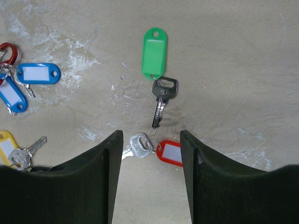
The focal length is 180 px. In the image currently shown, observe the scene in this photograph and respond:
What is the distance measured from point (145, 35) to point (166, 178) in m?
0.147

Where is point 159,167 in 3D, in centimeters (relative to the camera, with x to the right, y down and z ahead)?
(0.7, 5.6, 19.4)

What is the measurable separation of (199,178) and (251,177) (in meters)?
0.047

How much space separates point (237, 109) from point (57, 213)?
16.8 centimetres

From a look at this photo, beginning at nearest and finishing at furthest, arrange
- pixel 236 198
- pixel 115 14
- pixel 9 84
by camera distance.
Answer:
pixel 236 198 → pixel 115 14 → pixel 9 84

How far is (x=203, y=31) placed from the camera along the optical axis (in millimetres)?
169

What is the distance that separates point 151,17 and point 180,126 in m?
0.108

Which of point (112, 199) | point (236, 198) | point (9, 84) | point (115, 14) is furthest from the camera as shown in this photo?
point (9, 84)

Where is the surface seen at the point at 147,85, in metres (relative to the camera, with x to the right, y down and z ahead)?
(-0.005, -0.029, 0.183)

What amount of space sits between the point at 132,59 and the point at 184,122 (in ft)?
0.263

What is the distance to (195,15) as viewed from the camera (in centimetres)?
16.8

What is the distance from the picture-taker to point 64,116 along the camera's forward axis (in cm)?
19.9

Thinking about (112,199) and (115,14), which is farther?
(115,14)

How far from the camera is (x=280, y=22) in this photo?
0.160 m

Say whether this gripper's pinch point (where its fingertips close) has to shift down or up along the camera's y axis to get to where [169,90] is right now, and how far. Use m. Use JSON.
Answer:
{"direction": "up", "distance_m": 0.039}

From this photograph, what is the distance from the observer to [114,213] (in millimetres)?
209

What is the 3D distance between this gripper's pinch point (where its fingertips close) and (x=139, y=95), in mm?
51

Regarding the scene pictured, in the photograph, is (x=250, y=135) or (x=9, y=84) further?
(x=9, y=84)

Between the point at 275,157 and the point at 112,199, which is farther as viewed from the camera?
the point at 275,157

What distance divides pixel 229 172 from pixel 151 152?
0.133 m

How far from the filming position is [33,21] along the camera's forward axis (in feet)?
0.617

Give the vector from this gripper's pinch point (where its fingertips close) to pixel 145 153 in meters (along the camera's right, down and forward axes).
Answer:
(-0.006, 0.025, 0.043)

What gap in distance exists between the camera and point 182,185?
19.4cm

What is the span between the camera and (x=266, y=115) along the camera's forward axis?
17.3 cm

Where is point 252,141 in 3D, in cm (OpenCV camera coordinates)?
(9.8, 2.7, 17.8)

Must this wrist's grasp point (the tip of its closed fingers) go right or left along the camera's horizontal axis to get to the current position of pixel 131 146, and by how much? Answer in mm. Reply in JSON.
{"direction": "left", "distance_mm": 21}

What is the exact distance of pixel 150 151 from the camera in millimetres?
191
